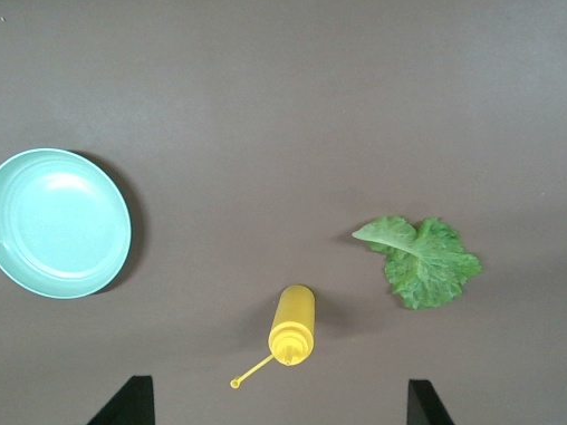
If the arm on the image's left takes whichever of the two is further left, which does it take, the green lettuce leaf or the yellow squeeze bottle at (x=294, y=321)? the yellow squeeze bottle
Turning the photo upside down by flipping it top to bottom, on which side would the green lettuce leaf appear, right or left? right
